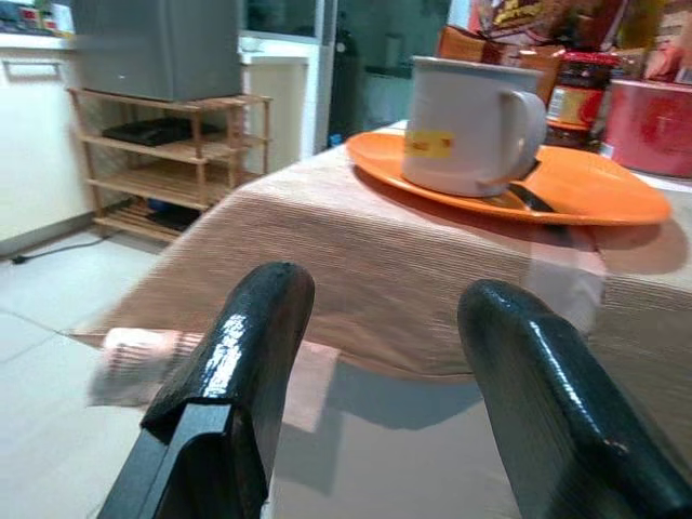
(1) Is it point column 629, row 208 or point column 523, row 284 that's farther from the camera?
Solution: Point column 629, row 208 is farther.
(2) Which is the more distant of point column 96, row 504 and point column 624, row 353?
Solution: Probably point column 96, row 504.
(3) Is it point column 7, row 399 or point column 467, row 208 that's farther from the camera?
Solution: Point column 7, row 399, I'd say.
